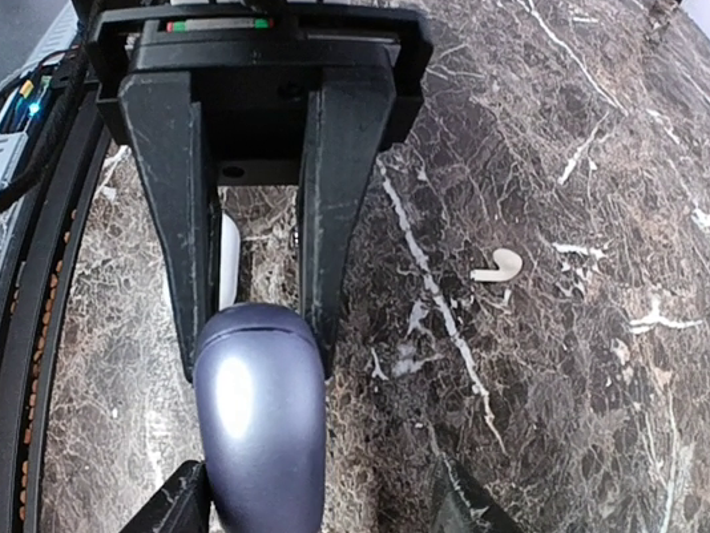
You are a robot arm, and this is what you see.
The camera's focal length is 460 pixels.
**depth of pixel (612,422)
Measure in cm.**
22.3

**Can you tell me whether pixel (467,150) or pixel (664,472) is closer to the camera?**
pixel (664,472)

**For this image, determine the depth of pixel (148,88). Measure in cm.**
9.7

**Pixel (210,394) or pixel (657,201), which one's closer?**
pixel (210,394)

